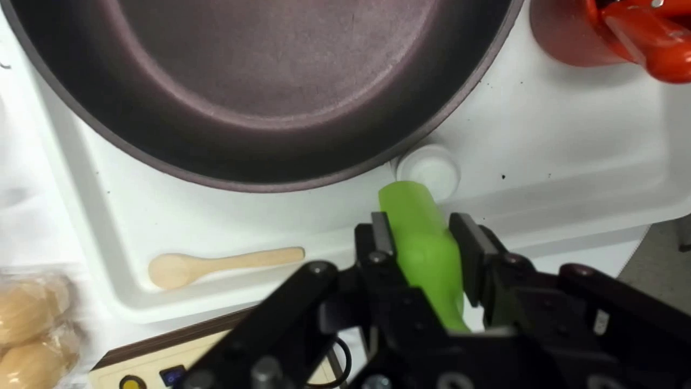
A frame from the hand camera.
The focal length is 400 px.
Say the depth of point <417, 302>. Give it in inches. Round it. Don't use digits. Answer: four inches
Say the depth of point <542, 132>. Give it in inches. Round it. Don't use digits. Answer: eleven inches
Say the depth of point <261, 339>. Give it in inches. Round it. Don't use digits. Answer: four inches
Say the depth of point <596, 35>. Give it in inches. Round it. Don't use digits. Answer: eight inches
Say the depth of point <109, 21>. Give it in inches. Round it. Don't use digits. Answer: eleven inches
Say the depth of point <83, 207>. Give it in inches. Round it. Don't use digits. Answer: twelve inches
